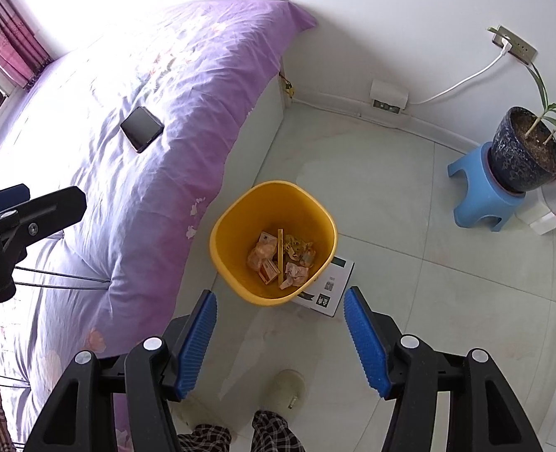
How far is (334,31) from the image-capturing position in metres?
0.645

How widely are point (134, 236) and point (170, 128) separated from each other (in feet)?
0.717

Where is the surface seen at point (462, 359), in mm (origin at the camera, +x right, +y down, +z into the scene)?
(70, 50, 68)

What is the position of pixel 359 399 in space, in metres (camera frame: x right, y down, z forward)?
(0.256, 0.548, 0.641)

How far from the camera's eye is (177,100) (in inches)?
18.11

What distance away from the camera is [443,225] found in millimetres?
790

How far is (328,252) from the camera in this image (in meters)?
0.527

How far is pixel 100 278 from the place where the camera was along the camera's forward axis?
0.394 metres

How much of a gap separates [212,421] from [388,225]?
0.896 m

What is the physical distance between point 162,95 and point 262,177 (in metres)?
0.510

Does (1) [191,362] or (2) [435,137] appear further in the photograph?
(2) [435,137]

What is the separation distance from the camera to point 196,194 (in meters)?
0.488

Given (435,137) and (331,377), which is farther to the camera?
(435,137)

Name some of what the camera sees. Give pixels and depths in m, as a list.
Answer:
- printed white box [329, 283]: 0.648 m
- yellow bin [237, 213]: 0.517 m

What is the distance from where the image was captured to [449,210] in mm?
803

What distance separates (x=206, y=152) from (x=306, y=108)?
704mm

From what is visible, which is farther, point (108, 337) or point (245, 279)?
point (245, 279)

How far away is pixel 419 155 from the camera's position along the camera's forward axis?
0.895 metres
